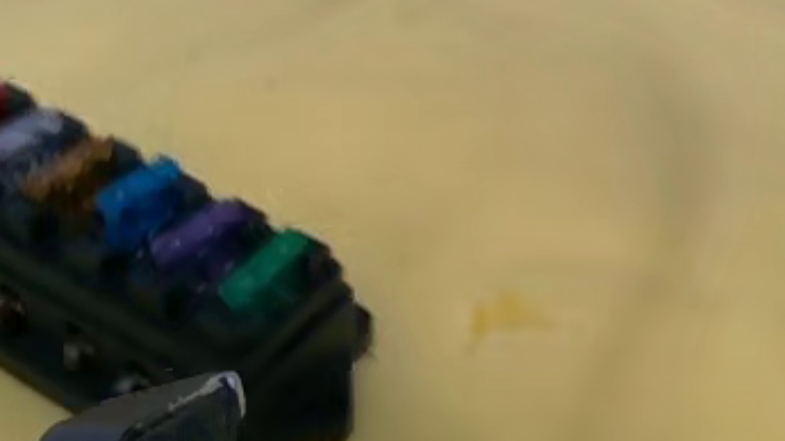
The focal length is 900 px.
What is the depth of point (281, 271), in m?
0.163
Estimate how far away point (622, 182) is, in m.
0.257
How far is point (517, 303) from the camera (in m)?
0.217
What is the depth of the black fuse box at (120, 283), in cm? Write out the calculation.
Actual span ≈ 5.2 cm
Opposite edges: (64, 404), (176, 165)
Apparent span = √((176 − 64)² + (404 − 165)²) = 264 px
Depth = focal length × actual span / apparent span = 900 × 5.2 / 264 = 17.7 cm
